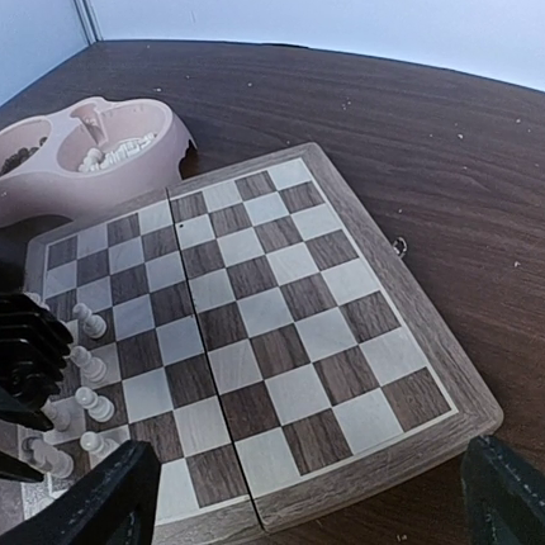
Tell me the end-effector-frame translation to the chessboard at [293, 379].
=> left 0.008 m, down 0.084 m and forward 0.123 m
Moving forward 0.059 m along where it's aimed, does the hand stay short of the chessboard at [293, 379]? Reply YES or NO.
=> YES
